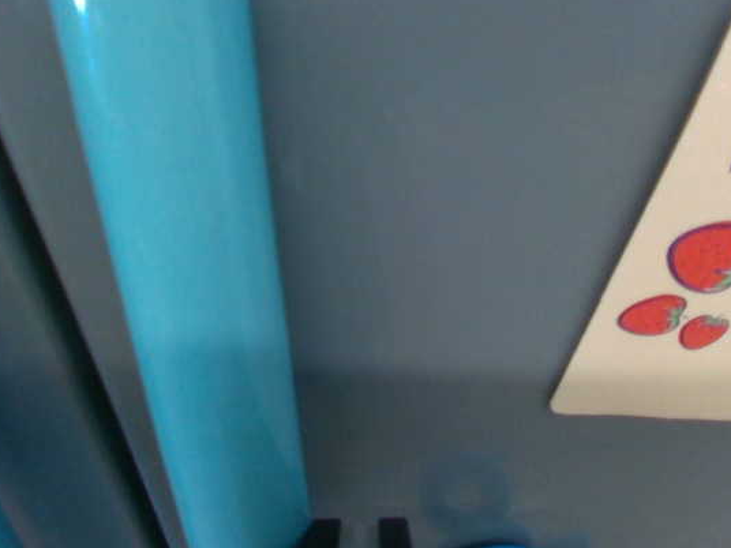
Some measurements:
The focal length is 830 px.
Tell me if point (303, 251) is beyond 20 centimeters from the camera. True or false?
Answer:
false
What is the distance between point (460, 236) and point (532, 299), measured point to point? A rough figure will do.
Answer:
2 centimeters
Measure the straight-line distance from point (532, 455) to point (205, 237). A rough figure will do.
Answer:
9 centimeters
Can you tell how far point (479, 105) is from the camera? A rough figure will do.
Answer:
12 centimeters
What is the depth value of point (276, 8)? A rough figure will do.
Answer:
11 centimeters
I need to know which of point (205, 237) and point (532, 455) is farther from the camera.
Answer:
point (532, 455)
Is point (460, 236) less than 30 centimeters from the camera? True or false?
Answer:
true
